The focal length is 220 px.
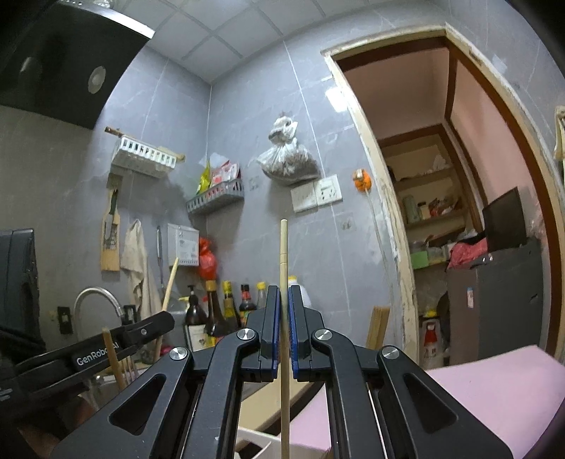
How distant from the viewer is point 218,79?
117.0 cm

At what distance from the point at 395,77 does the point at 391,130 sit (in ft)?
1.835

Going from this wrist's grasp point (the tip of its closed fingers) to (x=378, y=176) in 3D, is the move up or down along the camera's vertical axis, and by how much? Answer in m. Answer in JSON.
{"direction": "up", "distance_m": 0.225}

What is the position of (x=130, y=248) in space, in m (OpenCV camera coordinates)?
(-0.501, 0.044, 0.604)

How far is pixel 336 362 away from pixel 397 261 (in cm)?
59.4

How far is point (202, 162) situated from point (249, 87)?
488 mm

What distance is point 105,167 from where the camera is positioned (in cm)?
57.0

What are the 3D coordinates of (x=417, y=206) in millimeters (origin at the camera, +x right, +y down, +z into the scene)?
(1204, -261, 1627)

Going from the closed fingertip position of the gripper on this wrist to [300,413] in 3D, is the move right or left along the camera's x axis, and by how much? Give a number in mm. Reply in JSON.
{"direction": "right", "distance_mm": 34}

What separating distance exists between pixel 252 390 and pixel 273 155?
2.266ft

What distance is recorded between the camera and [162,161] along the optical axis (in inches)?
26.78

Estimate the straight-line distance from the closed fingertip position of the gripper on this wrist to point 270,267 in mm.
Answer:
642

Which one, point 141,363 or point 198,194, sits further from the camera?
point 198,194

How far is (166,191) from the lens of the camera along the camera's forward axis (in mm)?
810

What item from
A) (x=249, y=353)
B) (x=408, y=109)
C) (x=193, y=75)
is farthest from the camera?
(x=408, y=109)

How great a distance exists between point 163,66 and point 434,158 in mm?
2260

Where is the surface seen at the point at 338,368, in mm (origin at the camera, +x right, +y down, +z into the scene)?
(19, 44, 60)

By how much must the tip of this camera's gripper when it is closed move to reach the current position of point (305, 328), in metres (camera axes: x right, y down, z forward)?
(0.009, 0.002, -0.046)

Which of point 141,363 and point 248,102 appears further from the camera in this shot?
point 248,102

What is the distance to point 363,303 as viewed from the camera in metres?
0.589

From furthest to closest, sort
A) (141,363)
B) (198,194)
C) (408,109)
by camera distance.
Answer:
(408,109) → (198,194) → (141,363)

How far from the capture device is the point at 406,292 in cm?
53.6

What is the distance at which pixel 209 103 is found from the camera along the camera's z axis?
115.3 centimetres

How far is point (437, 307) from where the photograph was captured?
1205 millimetres

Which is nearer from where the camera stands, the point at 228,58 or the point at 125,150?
the point at 125,150

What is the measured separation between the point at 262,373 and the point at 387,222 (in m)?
0.621

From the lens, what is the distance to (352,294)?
0.608 meters
